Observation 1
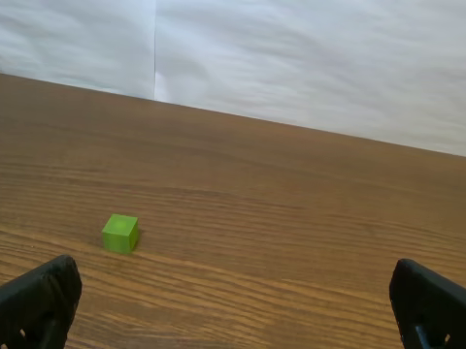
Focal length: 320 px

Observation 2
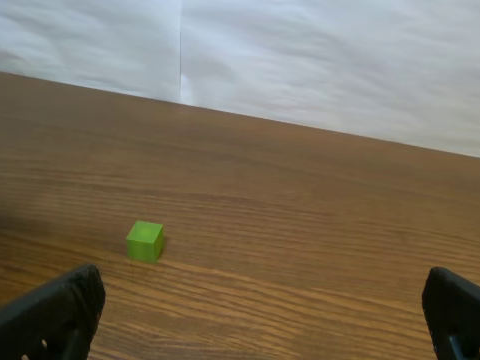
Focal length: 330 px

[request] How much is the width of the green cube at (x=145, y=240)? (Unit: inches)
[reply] 1.4 inches wide.
